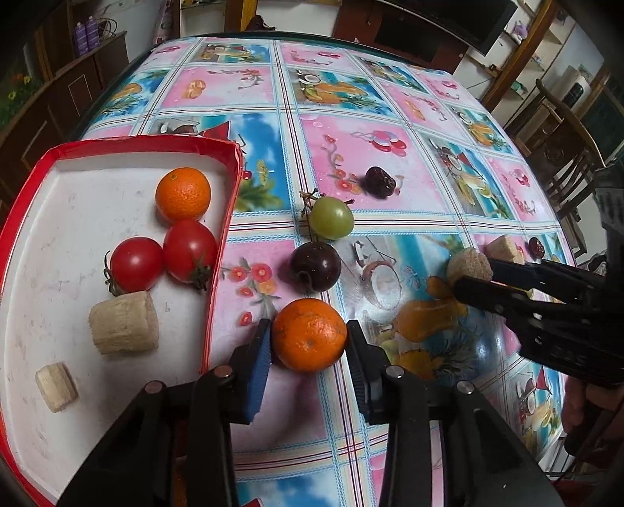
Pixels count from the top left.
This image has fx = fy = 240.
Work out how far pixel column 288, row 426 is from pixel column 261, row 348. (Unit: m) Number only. 0.051
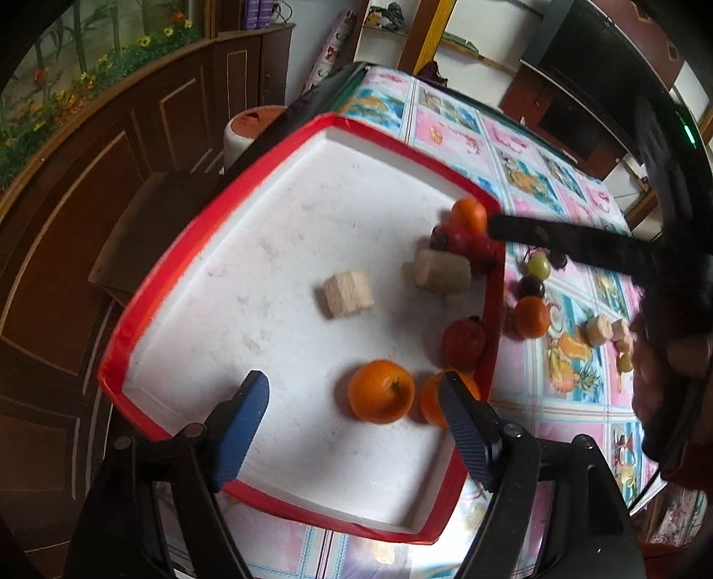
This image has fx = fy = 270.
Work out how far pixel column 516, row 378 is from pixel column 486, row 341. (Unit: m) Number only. 0.056
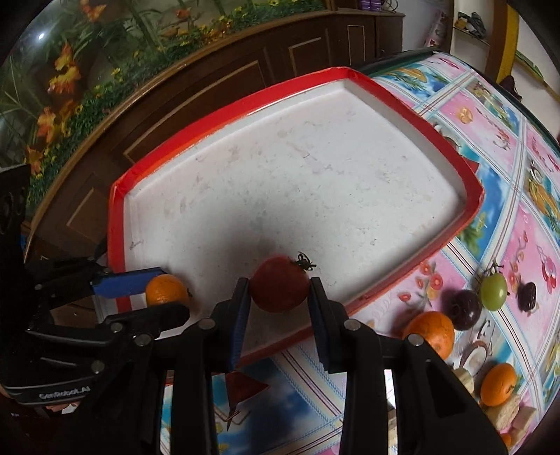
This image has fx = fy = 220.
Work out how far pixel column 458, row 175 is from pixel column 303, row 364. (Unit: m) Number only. 0.190
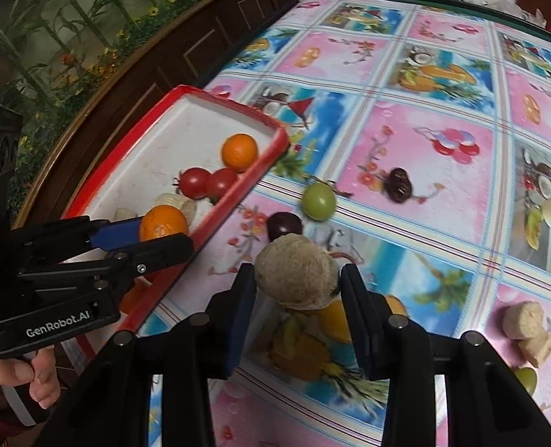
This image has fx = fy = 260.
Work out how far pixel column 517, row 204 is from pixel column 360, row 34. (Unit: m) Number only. 0.320
